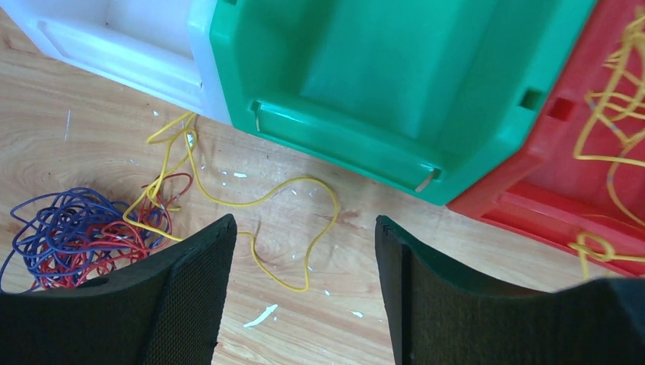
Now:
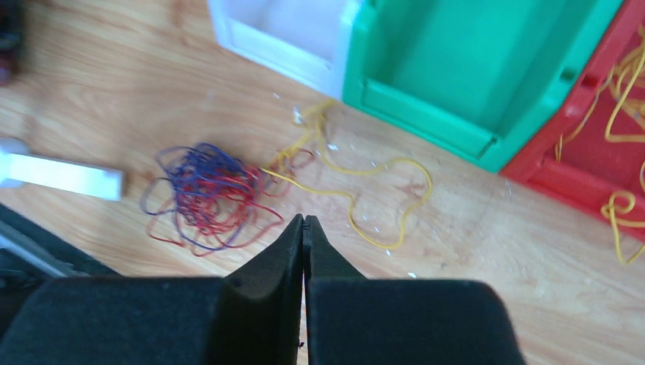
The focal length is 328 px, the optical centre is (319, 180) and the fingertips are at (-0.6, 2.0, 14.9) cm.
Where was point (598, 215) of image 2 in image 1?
[567, 250]
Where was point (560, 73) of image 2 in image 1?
[520, 96]
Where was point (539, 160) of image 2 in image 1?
[497, 198]
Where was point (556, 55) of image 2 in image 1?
[512, 69]
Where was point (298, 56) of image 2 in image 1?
[159, 70]
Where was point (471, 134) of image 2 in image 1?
[409, 164]
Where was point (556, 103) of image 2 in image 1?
[518, 138]
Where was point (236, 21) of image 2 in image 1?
[55, 22]
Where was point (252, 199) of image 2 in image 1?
[147, 255]
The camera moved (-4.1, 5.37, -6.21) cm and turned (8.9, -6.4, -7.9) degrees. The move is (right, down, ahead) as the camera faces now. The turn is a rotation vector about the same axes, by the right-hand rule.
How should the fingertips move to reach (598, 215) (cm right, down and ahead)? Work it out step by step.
Same point in image 1: (567, 250)
Lens distortion: small
Without the rotation = (567, 250) rotated by (-8.9, 6.4, 7.9) degrees = (630, 358)
Parallax in y = 358 - 215 = 143 px
Pixels from centre = 358 - 180 = 178 px
Depth = (focal length * move down - pixels from centre * move ahead) / parallax = (328 * 5.37 - 178 * (-6.21)) / 143 = (1761.36 - (-1105.38)) / 143 = 2866.74 / 143 = 20.0 cm
Right of the camera ≈ 17.2 cm
Down from the camera ≈ 2.2 cm
From the fingertips = (right, down, depth) - fingertips = (17.2, 2.2, 20.0) - (-0.6, 2.0, 14.9) = (17.8, 0.2, 5.1) cm
Is that point where the fingertips would close? no
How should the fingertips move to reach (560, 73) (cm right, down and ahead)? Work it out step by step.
Same point in image 1: (520, 96)
Lens distortion: small
Without the rotation = (520, 96) rotated by (-8.9, 6.4, 7.9) degrees = (576, 176)
Parallax in y = 176 - 73 = 103 px
Pixels from centre = 176 - 180 = -4 px
Depth = (focal length * move down - pixels from centre * move ahead) / parallax = (328 * 5.37 - (-4) * (-6.21)) / 103 = (1761.36 - 24.84) / 103 = 1736.52 / 103 = 16.9 cm
Right of the camera ≈ 12.6 cm
Down from the camera ≈ -5.6 cm
From the fingertips = (right, down, depth) - fingertips = (12.6, -5.6, 16.9) - (-0.6, 2.0, 14.9) = (13.2, -7.6, 2.0) cm
Is that point where the fingertips would close? no
